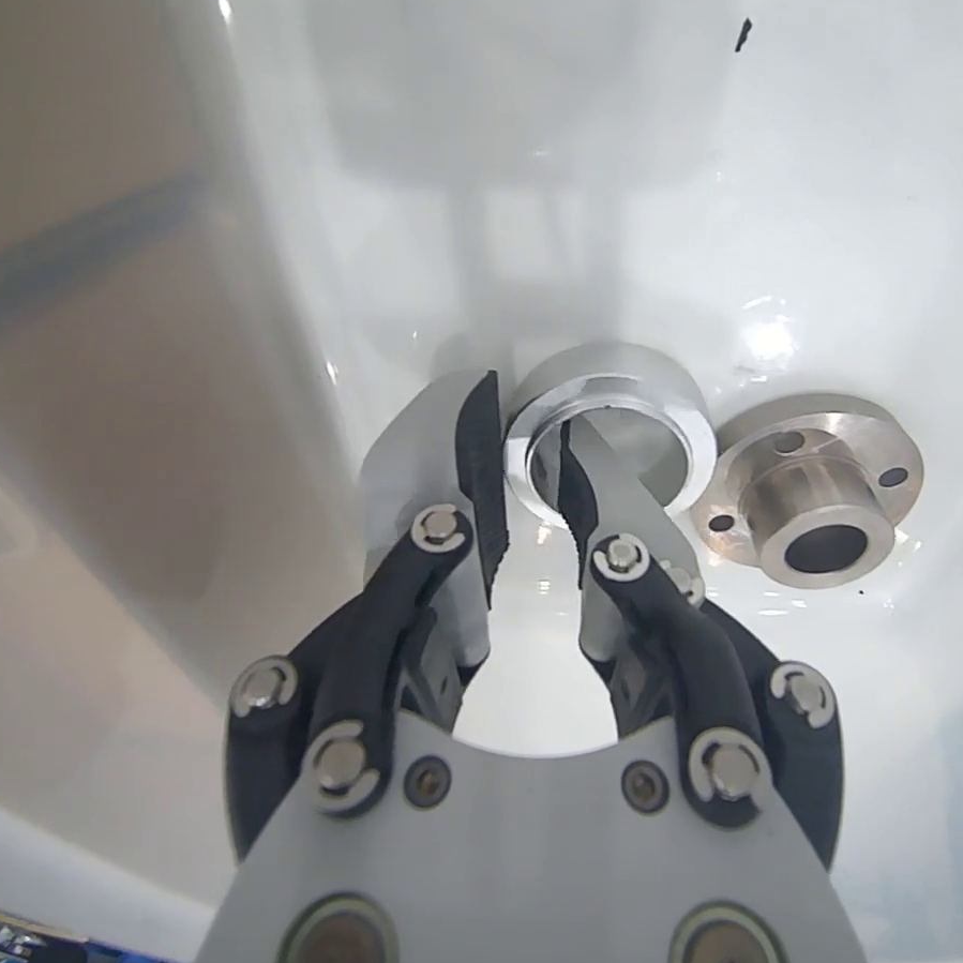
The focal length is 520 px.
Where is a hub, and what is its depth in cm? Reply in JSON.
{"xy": [814, 507], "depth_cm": 11.0}
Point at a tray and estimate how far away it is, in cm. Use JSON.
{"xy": [832, 122], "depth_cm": 8.4}
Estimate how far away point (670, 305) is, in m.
0.106
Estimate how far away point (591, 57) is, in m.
0.080
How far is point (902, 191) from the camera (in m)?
0.090
